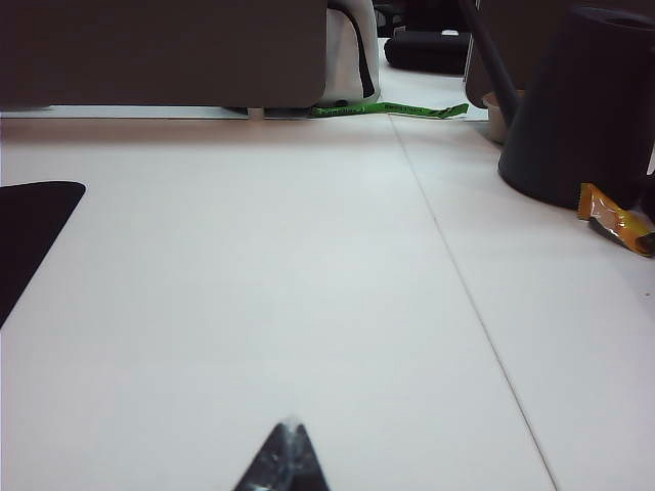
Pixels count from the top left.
Work out how far the spot at pixel <259, 211> is from the spot at pixel <390, 182>. (Unit: cm) Round it. Format: JSON -> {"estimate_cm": 15}
From where this photo was taken, how far away is the spot at pixel <259, 211> (cm)? Round it. Format: JSON -> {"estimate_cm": 45}
What distance is the spot at pixel <390, 182> from the camera at (cm)? Round it. Format: JSON -> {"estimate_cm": 52}
How much distance separates the camera from the spot at pixel <546, 415> (cm)? Round it. Format: JSON -> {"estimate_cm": 26}
